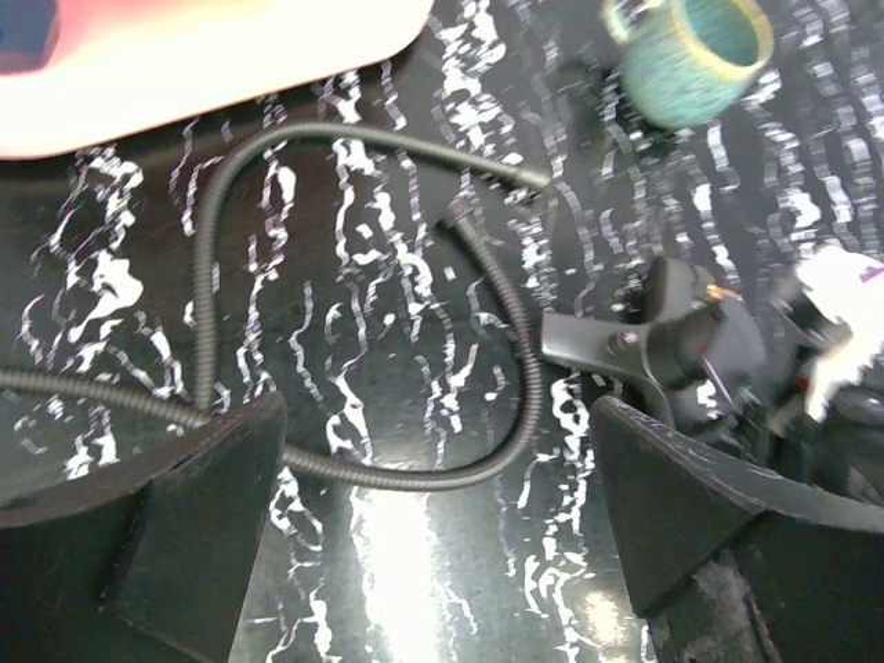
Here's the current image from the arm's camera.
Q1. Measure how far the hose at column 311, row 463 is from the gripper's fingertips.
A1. 21.2 centimetres

